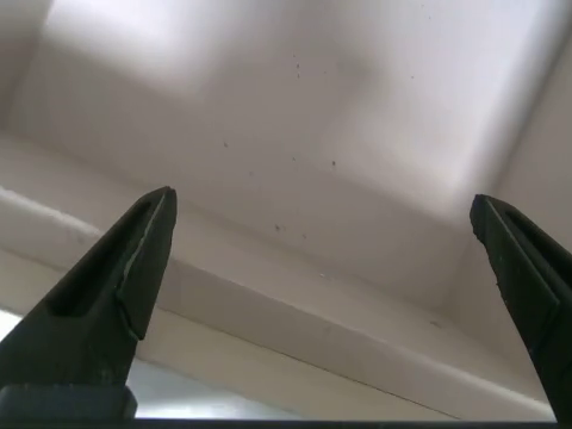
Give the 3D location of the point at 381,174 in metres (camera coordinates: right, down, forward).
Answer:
(0.069, -0.029, 0.279)

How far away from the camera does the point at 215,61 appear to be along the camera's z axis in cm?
26.5

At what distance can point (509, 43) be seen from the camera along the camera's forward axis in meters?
0.273

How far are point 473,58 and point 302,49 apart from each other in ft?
0.407

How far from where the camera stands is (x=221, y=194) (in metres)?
0.272

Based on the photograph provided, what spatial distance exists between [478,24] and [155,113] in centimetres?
23.5

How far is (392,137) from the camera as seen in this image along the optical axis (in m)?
0.278

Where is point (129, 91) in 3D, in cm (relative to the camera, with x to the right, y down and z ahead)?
(-10.5, -8.3, 26.3)

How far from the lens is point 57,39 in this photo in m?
0.256

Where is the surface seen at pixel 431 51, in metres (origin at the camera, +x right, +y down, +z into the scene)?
(0.104, -0.116, 0.273)

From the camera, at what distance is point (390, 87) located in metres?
0.274

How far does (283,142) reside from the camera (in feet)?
0.896

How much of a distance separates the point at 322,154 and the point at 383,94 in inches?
2.39

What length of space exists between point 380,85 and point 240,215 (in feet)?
0.444

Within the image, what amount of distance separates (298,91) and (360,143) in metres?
0.057

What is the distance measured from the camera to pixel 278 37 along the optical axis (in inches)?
10.48

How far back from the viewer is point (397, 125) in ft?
0.909

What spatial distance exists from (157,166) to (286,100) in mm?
99
